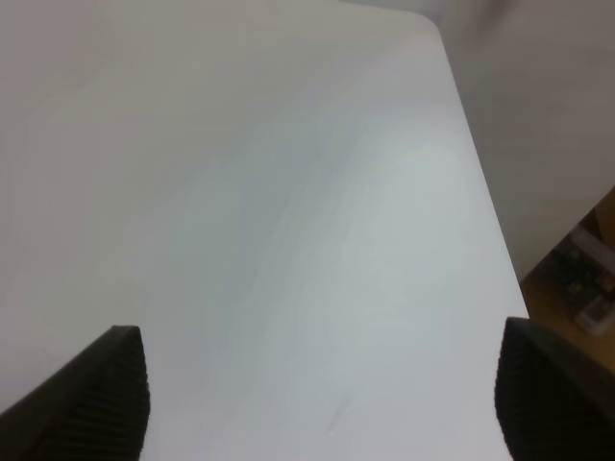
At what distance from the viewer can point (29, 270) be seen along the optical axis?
393 millimetres

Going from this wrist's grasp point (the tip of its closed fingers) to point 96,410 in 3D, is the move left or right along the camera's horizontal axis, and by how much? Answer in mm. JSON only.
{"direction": "left", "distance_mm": 36}

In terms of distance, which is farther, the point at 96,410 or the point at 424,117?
the point at 424,117

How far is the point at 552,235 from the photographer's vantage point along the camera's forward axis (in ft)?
4.221

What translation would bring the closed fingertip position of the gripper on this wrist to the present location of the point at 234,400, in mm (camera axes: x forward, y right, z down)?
(244, -49, 75)

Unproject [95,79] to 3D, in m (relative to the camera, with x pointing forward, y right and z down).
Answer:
(0.535, -0.194, -0.138)

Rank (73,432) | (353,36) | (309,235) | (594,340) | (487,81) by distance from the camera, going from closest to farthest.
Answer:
(73,432)
(309,235)
(353,36)
(487,81)
(594,340)

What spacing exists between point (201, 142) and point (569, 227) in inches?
39.12

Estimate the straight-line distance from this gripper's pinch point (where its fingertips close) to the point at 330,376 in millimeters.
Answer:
276

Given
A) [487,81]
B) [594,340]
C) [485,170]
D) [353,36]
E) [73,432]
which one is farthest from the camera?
[594,340]

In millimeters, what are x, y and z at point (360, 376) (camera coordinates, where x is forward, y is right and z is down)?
(394, 34, 97)

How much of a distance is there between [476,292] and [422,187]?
0.384ft

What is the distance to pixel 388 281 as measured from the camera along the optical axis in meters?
0.456

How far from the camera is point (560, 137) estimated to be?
1.023m

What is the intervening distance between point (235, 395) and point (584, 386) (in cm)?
30.0

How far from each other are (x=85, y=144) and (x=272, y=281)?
0.195 m

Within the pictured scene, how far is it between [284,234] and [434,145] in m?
0.212

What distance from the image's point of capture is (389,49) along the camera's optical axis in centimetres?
68.0

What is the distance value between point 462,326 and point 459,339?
0.014 m

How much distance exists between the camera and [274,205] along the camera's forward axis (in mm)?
481

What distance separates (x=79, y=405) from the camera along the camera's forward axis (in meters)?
0.088

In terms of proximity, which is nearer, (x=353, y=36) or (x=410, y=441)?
(x=410, y=441)

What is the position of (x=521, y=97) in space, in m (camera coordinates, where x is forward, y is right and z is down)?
(0.952, 0.341, -0.216)

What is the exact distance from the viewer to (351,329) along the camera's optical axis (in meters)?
0.417

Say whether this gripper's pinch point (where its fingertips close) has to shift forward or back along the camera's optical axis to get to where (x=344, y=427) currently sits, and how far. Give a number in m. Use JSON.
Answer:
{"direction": "forward", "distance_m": 0.247}

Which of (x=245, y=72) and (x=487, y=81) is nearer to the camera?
(x=245, y=72)

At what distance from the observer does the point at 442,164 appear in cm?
57.1
